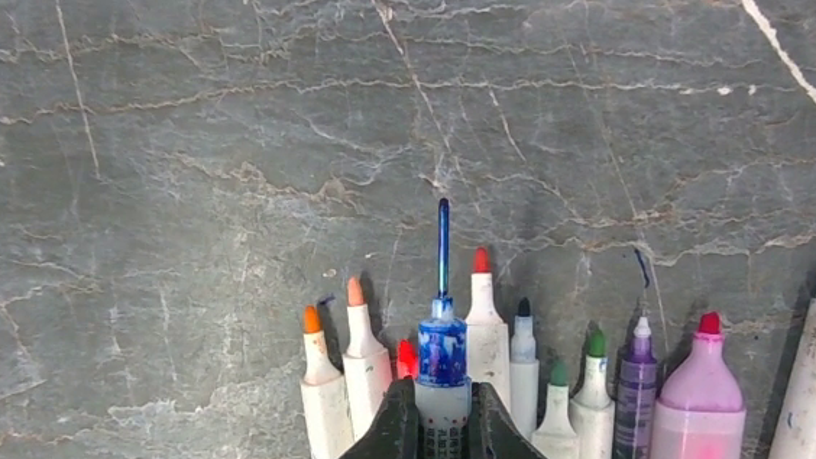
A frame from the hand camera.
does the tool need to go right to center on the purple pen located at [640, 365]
Yes
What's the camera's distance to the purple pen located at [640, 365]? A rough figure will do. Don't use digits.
Seventeen centimetres
